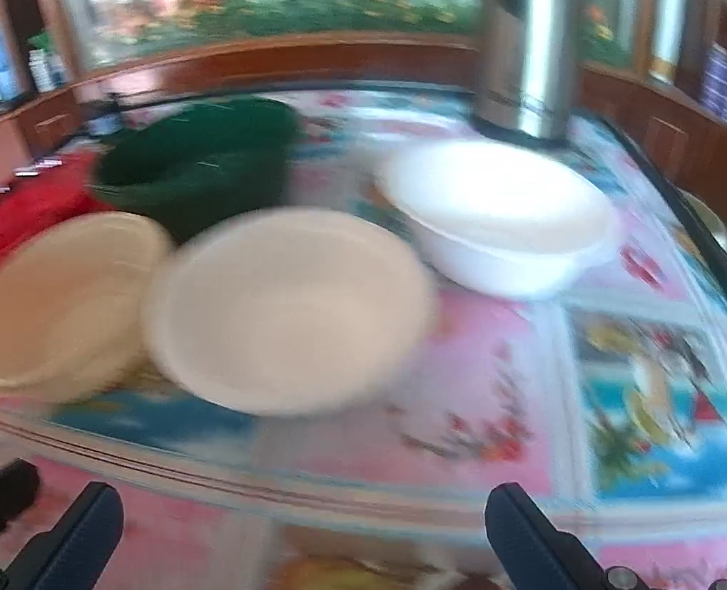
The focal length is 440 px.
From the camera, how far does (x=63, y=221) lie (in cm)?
36.2

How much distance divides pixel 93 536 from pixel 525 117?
489 millimetres

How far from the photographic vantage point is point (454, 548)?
16.1cm

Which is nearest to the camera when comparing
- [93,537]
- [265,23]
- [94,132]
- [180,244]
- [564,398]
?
[93,537]

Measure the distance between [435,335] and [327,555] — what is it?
0.442 ft

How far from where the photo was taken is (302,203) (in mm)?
350

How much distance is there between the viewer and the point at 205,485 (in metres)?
0.179

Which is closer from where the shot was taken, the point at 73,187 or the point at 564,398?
the point at 564,398

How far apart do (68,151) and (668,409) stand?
72.5cm

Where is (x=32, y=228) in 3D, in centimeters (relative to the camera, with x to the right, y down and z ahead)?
(-32.7, -8.1, 34.9)

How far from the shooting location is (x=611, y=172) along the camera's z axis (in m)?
0.424

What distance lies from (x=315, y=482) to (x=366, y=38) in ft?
3.898

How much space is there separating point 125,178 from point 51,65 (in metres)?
1.339

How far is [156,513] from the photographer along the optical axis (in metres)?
0.167

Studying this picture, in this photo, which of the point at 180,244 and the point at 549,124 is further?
the point at 549,124

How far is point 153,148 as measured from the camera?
359 mm

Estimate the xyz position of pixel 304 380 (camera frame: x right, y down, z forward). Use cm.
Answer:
(-3.0, 4.3, 21.7)

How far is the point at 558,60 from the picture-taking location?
14.80 inches

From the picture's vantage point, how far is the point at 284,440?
0.653 feet

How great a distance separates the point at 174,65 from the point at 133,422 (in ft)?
4.224

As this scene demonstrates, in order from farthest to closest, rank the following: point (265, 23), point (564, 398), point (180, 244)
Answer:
1. point (265, 23)
2. point (180, 244)
3. point (564, 398)

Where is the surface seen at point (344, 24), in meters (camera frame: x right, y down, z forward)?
(-0.025, -0.776, 1.084)

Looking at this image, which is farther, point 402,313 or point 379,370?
point 402,313
